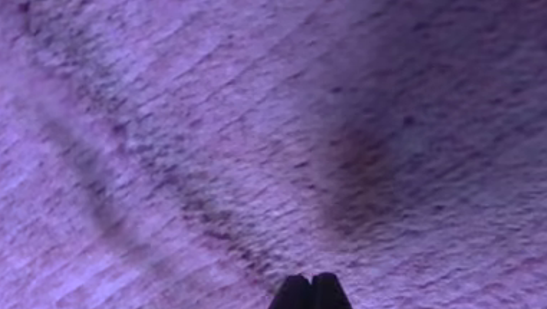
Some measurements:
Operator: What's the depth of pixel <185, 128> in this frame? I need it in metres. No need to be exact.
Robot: Around 0.11 metres.
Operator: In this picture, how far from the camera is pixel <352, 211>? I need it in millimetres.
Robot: Around 109 millimetres.
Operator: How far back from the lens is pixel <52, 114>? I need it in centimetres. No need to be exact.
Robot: Around 11 centimetres.
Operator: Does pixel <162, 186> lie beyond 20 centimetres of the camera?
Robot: No.
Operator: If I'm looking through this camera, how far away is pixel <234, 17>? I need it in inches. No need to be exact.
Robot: Around 4 inches.
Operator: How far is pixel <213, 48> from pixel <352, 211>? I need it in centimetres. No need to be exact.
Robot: Around 5 centimetres.
